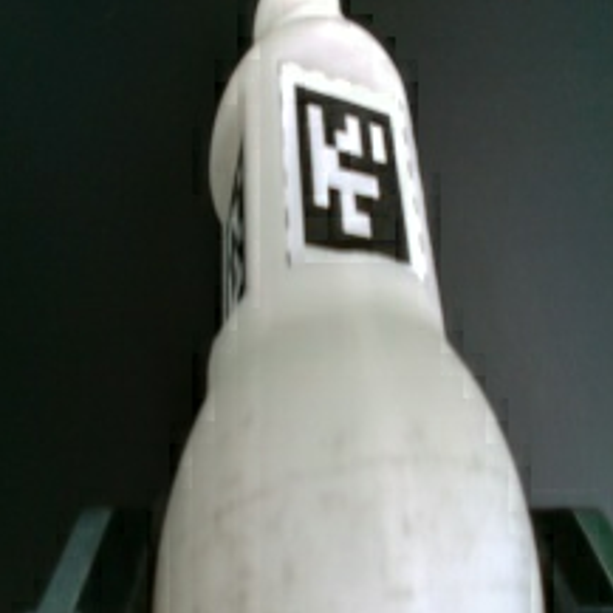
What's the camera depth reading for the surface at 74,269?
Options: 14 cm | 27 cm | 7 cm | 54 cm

14 cm

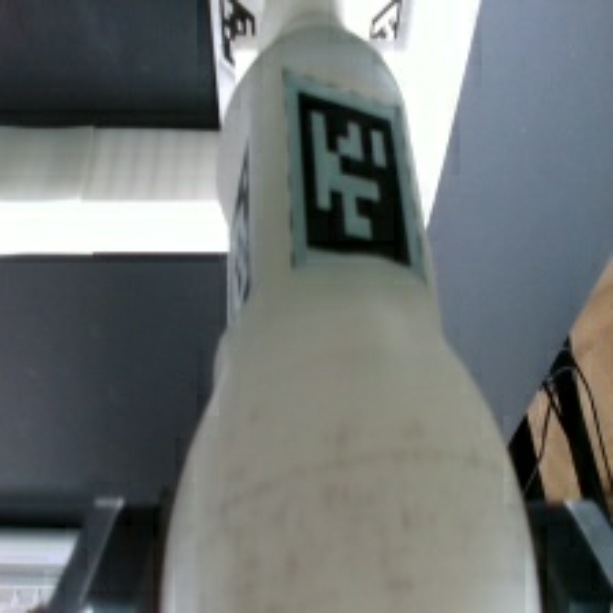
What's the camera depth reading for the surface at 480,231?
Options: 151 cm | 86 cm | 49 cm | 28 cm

28 cm

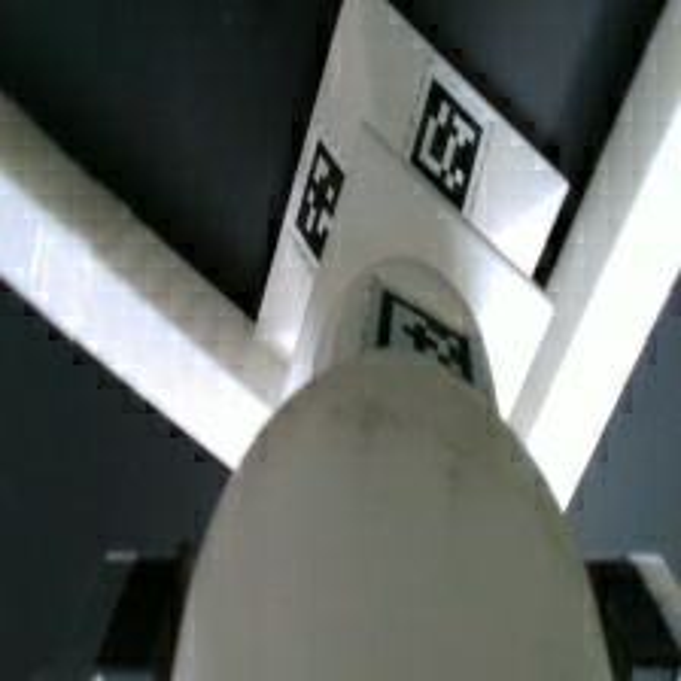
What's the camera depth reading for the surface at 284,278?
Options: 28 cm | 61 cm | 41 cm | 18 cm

18 cm

